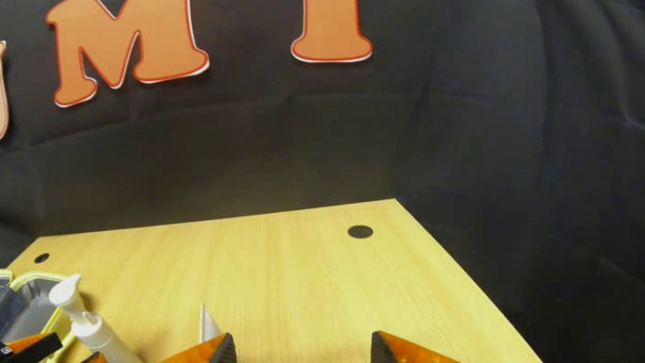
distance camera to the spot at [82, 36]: 365 millimeters
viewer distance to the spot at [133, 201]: 582 millimeters
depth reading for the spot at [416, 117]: 626 millimeters
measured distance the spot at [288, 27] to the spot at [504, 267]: 800 millimeters
